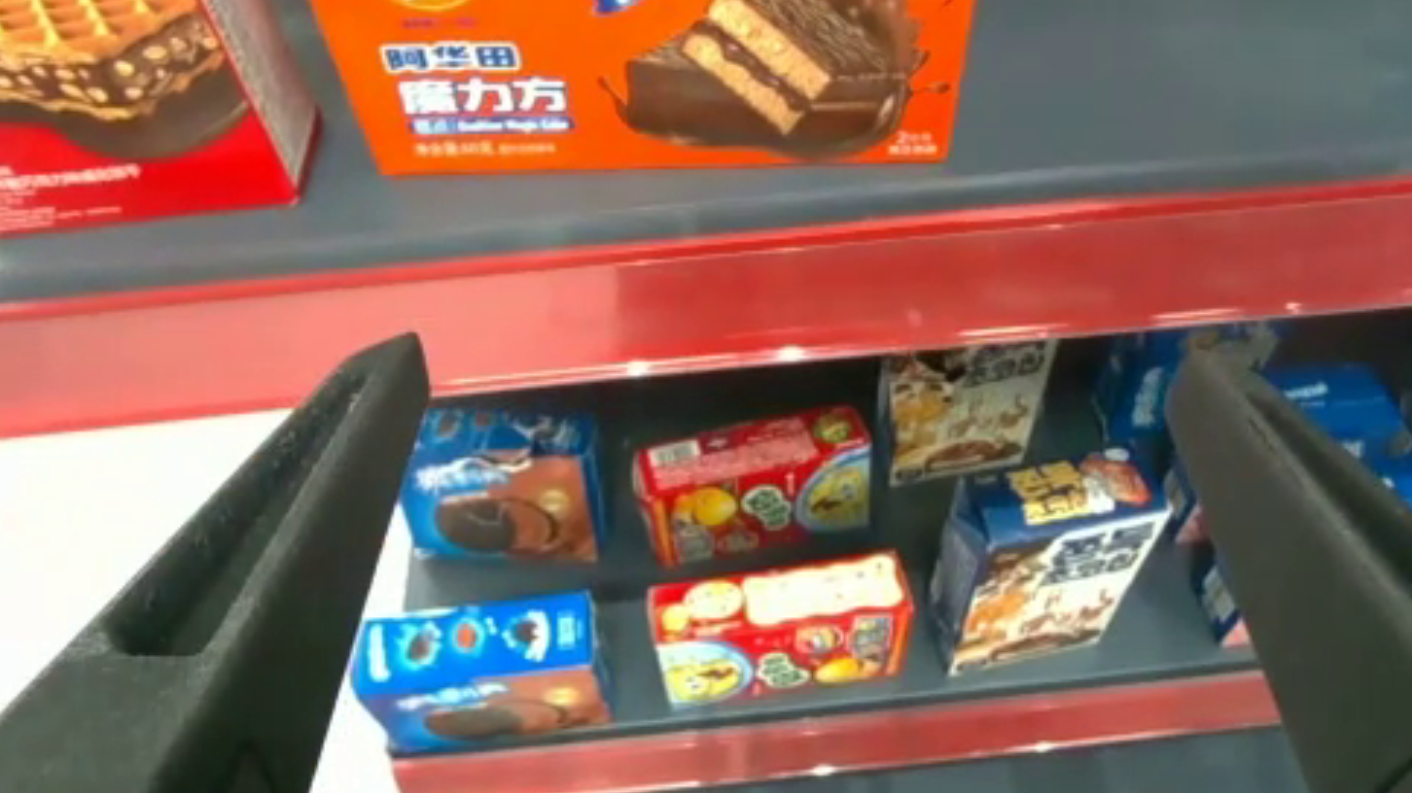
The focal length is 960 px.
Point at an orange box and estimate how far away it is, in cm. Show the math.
Position in the image: (634, 27)
Opposite edges: (325, 34), (967, 34)
Apparent size = 967 - 325 = 642 px
Actual size: about 16.8 cm
Distance from the camera = focal length * actual size / apparent size = 960 * 16.8 / 642 = 25.1 cm
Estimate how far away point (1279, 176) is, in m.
0.275
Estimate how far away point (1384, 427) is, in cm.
58.1
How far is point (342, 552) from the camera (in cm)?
10.1
